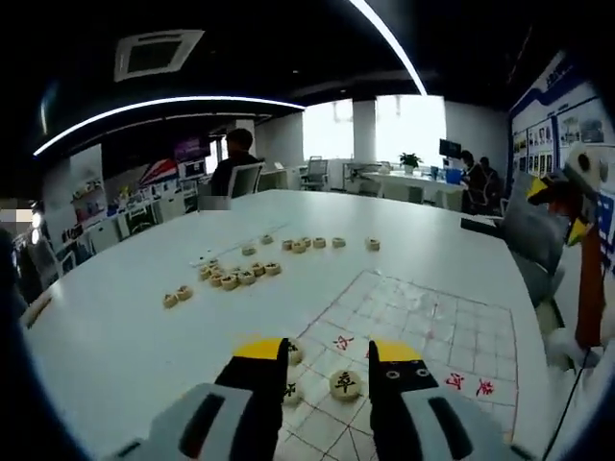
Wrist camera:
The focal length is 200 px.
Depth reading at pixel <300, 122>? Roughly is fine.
Around 5.1 m.
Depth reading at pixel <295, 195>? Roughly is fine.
Around 0.9 m.
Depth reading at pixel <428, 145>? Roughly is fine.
Around 3.6 m.
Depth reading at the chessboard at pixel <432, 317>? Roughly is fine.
Around 0.2 m.
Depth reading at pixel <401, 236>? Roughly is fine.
Around 0.4 m.
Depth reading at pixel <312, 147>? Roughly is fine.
Around 5.1 m.
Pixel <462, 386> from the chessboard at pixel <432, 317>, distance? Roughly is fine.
Around 0.1 m.
